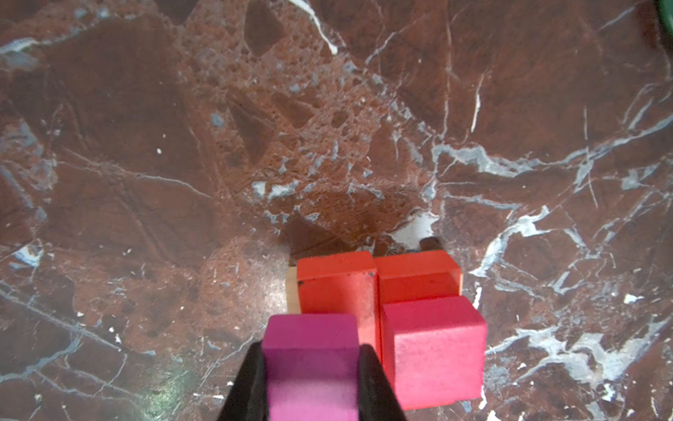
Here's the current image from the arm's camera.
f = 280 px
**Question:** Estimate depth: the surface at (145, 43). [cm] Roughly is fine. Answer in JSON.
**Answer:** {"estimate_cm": 10}

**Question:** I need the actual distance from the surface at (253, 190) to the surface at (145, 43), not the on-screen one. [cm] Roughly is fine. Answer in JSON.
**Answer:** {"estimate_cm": 6}

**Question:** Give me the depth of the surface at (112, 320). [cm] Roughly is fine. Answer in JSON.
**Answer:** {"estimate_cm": 13}

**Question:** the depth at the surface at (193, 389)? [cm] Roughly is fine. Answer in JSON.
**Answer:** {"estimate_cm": 15}

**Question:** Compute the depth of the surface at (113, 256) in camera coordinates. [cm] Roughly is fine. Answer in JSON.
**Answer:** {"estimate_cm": 12}

